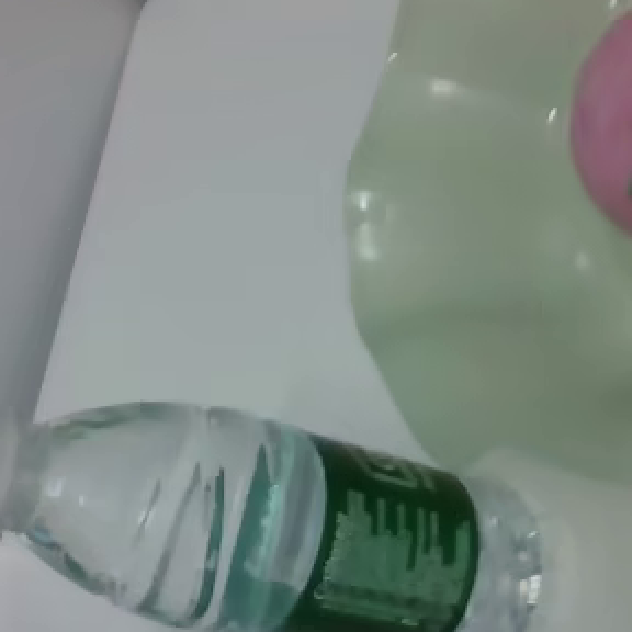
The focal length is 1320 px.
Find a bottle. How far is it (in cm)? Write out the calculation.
Pixel: (286, 538)
Endpoints: (206, 630), (241, 414)
Size in pixels = sqrt((241 - 206)^2 + (630 - 414)^2) = 219 px
True size ≈ 5.7 cm
Depth = focal length * true size / size in pixels = 1320 * 5.7 / 219 = 34.4 cm
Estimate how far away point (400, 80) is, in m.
0.426
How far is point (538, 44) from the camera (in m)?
0.419
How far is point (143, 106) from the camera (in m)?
0.767
